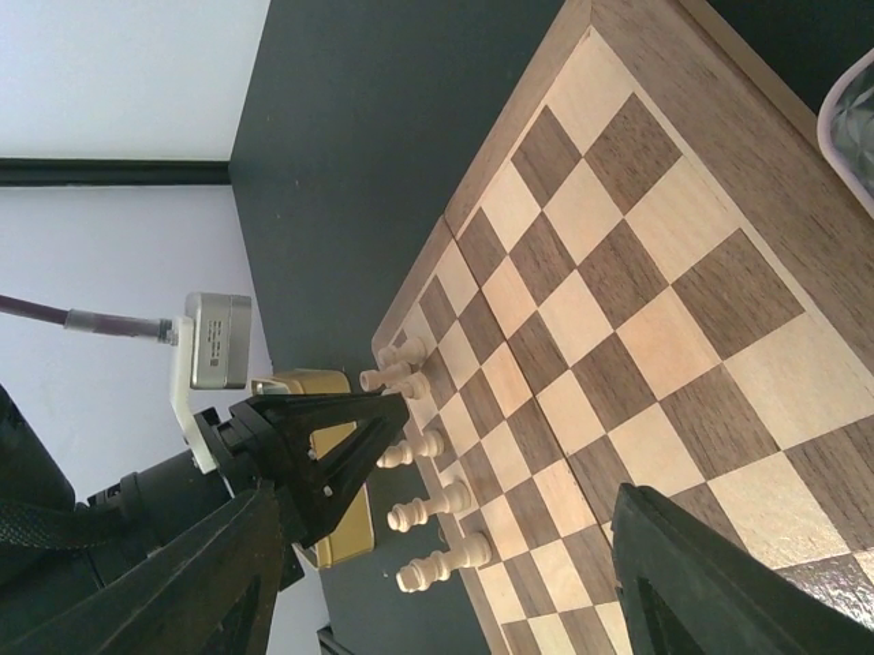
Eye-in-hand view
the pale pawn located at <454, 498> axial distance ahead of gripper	0.16m.
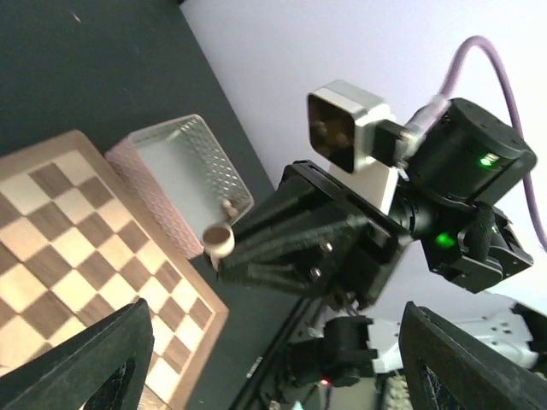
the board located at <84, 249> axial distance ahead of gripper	0.19m.
